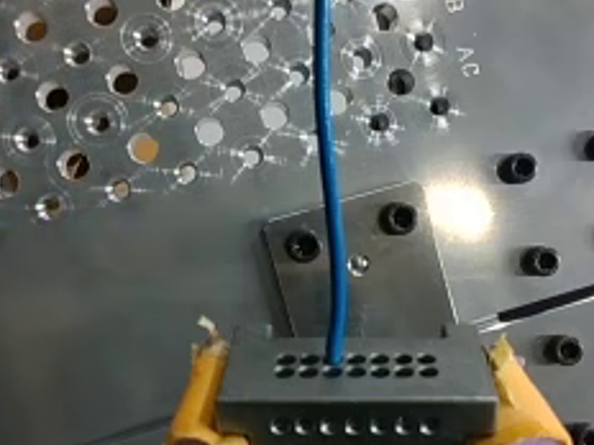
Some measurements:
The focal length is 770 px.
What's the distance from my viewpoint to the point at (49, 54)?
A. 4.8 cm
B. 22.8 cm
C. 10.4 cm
B
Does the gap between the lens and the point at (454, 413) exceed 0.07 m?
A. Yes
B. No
A
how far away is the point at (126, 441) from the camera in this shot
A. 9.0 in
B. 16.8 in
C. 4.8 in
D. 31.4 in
A
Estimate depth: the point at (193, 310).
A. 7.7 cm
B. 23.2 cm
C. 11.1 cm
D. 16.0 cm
B
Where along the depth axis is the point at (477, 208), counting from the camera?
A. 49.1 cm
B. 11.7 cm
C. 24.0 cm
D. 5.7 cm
C
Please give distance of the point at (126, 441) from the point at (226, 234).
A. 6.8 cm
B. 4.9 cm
A
